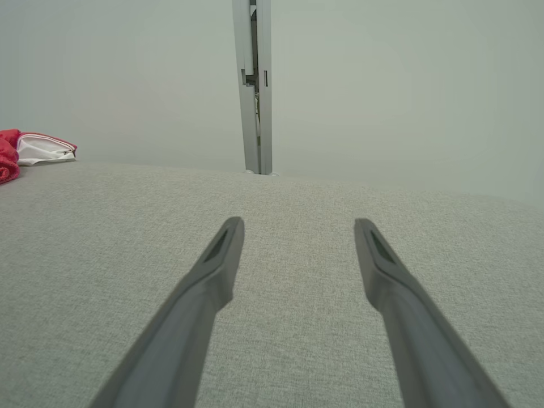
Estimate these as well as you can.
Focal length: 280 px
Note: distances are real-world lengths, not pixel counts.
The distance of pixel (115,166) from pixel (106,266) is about 30 centimetres.
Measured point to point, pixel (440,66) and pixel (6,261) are 79 centimetres apart.
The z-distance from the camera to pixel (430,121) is 64 centimetres.
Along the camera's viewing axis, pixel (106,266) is 28 centimetres out.
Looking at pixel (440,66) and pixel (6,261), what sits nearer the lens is pixel (6,261).
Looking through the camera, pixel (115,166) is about 52 centimetres away.
